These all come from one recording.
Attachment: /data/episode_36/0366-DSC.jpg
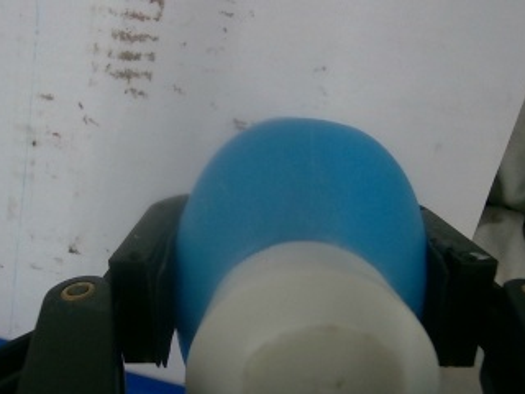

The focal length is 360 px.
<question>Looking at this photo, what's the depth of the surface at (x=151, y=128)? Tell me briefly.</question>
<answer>It's 22.3 centimetres away.</answer>
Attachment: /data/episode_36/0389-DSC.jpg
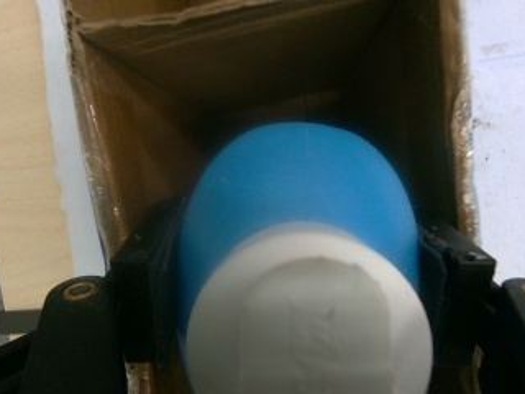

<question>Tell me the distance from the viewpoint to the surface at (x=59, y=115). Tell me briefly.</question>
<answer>About 27.1 centimetres.</answer>
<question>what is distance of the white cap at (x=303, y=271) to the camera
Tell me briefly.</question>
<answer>Its depth is about 5.6 centimetres.</answer>
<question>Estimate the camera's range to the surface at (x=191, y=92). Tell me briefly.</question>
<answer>Depth: 17.0 centimetres.</answer>
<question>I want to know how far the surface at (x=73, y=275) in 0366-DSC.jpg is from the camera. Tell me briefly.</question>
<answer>Around 24.4 centimetres.</answer>
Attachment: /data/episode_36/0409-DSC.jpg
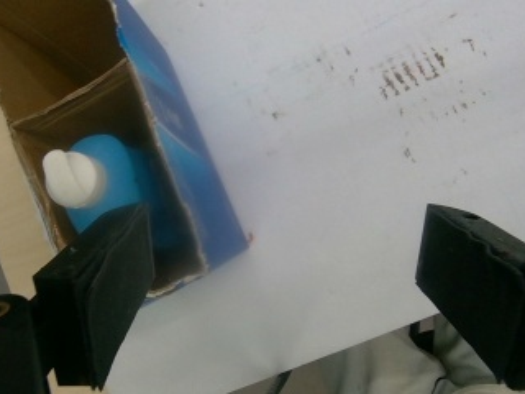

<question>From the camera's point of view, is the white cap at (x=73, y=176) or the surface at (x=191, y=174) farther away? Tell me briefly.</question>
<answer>The surface at (x=191, y=174) is farther.</answer>
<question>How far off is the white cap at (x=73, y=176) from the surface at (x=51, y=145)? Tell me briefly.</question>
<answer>Somewhere around 9.7 centimetres.</answer>
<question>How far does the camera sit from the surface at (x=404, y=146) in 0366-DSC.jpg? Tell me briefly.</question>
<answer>22.1 centimetres, roughly.</answer>
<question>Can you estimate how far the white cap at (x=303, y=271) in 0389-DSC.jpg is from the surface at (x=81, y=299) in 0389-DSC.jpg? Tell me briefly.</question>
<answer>approx 4.1 centimetres</answer>
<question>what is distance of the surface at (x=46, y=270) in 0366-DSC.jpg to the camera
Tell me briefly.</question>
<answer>It's about 24.4 centimetres away.</answer>
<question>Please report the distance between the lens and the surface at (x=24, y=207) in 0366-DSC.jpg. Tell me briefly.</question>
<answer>I'd say 23.6 centimetres.</answer>
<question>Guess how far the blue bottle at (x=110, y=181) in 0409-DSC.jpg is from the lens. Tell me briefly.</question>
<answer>Its depth is about 22.3 centimetres.</answer>
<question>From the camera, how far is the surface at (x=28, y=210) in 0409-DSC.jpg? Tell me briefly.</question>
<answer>42.5 centimetres.</answer>
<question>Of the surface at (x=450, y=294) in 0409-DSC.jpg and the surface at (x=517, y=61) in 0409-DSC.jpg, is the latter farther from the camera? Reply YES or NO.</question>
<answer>YES</answer>
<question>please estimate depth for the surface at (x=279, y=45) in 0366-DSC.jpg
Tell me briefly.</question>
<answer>About 21.2 centimetres from the camera.</answer>
